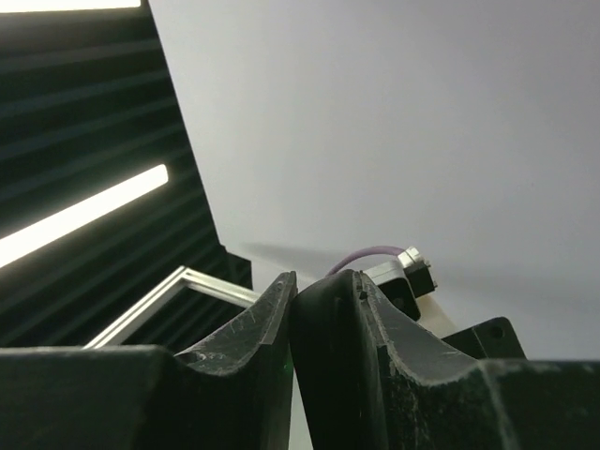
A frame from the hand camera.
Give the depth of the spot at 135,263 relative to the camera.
247.6 cm

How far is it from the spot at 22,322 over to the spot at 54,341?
22.2 cm

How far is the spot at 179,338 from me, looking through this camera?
302.4 cm

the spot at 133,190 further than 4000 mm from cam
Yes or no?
No

